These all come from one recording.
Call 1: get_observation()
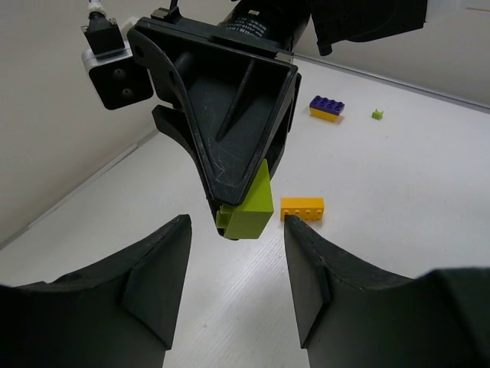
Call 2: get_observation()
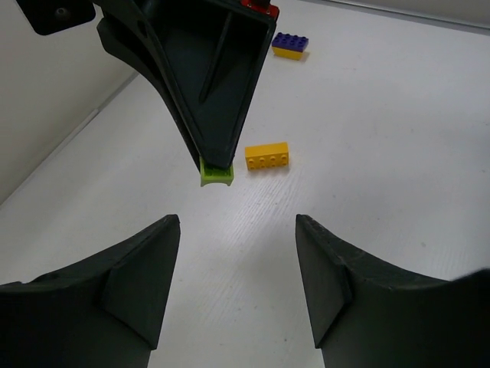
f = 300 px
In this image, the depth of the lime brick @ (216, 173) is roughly 15.3 cm.
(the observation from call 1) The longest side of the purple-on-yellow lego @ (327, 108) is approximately 6.6 cm.
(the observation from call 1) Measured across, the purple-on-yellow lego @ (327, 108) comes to 4.3 cm.
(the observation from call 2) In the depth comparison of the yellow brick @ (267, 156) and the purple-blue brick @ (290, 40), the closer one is the yellow brick.
